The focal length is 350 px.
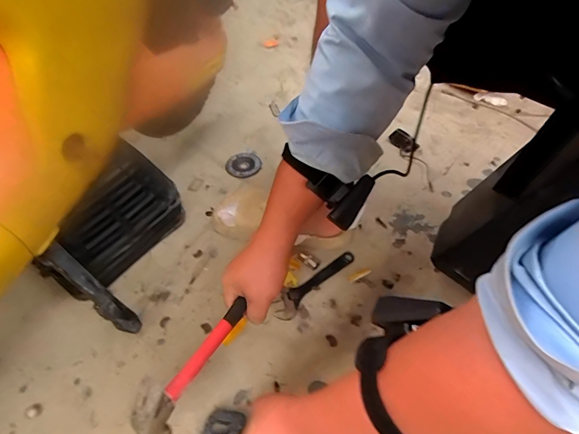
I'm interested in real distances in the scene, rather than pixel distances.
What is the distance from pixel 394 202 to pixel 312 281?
296mm

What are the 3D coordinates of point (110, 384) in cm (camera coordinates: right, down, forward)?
(-27.8, 26.0, 53.0)

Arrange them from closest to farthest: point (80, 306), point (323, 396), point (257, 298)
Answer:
point (323, 396)
point (257, 298)
point (80, 306)

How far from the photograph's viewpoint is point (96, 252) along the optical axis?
0.577 m

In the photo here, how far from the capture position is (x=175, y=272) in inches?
26.48

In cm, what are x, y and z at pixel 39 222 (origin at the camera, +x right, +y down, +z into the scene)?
(-31.7, 0.7, 42.8)

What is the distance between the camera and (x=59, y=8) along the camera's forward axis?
0.396 meters

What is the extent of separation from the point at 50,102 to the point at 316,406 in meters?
0.438

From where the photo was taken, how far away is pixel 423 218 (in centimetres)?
79.6

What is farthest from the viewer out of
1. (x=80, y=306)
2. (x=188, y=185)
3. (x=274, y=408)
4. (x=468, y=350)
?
(x=188, y=185)

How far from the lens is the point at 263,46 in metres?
1.476

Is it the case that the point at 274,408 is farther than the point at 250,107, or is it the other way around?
the point at 250,107

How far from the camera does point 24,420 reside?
491mm

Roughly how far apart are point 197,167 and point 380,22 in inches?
25.65

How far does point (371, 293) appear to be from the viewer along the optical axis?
65.9cm

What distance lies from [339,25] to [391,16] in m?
0.050

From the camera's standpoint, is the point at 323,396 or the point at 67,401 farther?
the point at 67,401

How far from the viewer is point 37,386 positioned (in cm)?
52.3

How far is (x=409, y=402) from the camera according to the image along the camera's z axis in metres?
0.231

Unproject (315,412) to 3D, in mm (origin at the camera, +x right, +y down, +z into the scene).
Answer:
(23, 176, 319)

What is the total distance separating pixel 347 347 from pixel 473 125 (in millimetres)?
810

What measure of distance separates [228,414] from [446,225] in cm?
49.3

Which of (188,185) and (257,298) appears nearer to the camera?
(257,298)
